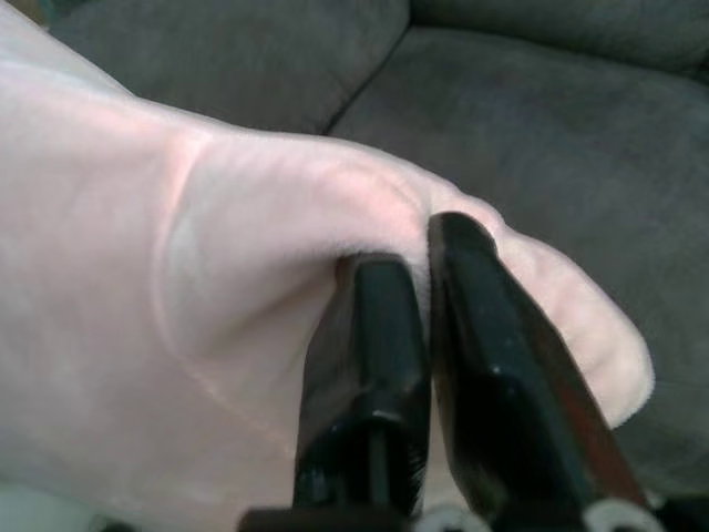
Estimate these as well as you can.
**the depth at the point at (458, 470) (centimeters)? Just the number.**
6.6

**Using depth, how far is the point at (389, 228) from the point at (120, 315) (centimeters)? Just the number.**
7.6

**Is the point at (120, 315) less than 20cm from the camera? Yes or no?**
Yes

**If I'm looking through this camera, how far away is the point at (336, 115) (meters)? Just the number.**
0.531

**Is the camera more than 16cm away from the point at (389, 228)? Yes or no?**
No

